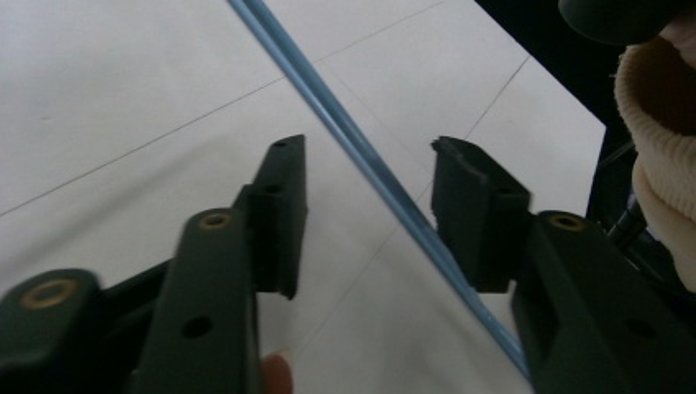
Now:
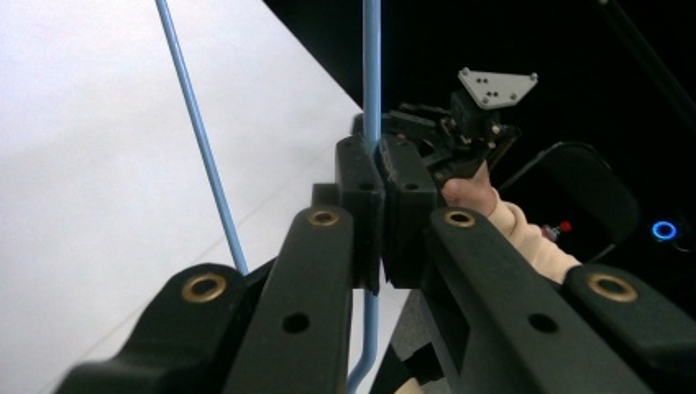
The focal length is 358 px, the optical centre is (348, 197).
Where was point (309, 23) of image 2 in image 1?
out of view
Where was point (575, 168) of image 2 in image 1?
out of view
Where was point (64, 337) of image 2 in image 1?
out of view
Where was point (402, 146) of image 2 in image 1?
moved
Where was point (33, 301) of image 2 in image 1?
out of view
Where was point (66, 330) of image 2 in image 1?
out of view
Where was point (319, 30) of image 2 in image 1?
out of view
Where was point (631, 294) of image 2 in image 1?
on the gripper
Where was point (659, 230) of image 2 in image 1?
out of view
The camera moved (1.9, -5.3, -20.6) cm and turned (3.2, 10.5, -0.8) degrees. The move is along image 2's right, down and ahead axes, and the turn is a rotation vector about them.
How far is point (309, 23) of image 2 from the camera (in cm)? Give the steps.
Same point in image 1: out of view, so can't triangulate
Depth ~ 112.5 cm
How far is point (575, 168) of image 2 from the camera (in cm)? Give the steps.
Same point in image 1: out of view, so can't triangulate
Depth ~ 114.1 cm
